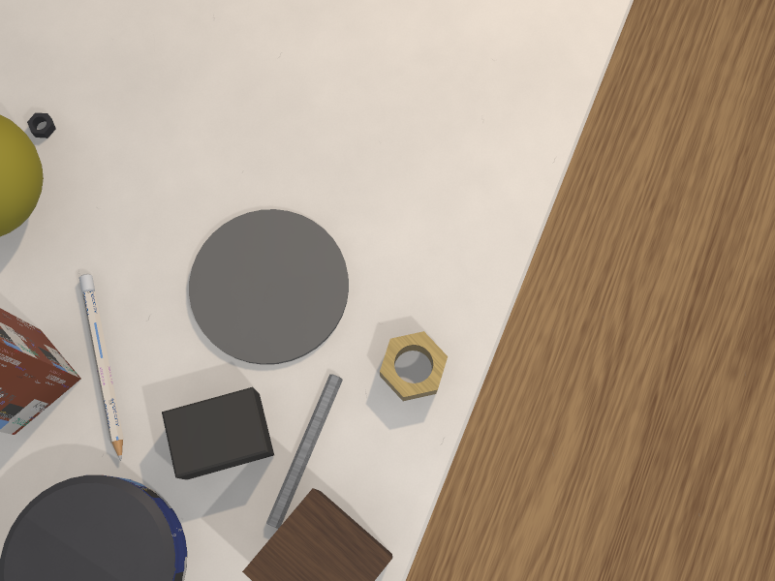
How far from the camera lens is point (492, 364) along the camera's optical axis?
1.22 metres

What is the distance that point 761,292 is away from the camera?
4.071 feet

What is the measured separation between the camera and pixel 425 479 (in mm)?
461

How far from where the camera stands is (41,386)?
444mm

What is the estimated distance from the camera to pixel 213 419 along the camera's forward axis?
1.450 ft

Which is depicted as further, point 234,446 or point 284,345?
point 284,345

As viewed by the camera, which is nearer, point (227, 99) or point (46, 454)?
point (46, 454)

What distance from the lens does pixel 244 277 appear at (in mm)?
486

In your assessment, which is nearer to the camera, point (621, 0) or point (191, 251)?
point (191, 251)

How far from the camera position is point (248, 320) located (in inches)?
18.87

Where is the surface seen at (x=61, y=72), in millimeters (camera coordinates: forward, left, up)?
(522, 196, 131)

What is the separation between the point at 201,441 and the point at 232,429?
1.7cm

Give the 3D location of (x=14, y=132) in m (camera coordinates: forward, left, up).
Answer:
(0.457, 0.196, 0.083)

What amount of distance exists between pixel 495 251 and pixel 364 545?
0.18 meters

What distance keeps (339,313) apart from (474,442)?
2.456ft

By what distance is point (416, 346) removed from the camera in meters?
0.47

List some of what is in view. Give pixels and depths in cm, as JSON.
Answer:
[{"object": "pencil", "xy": [102, 363], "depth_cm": 47.1}, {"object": "coaster", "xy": [268, 287], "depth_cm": 48.4}]

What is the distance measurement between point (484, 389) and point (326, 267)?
0.75m
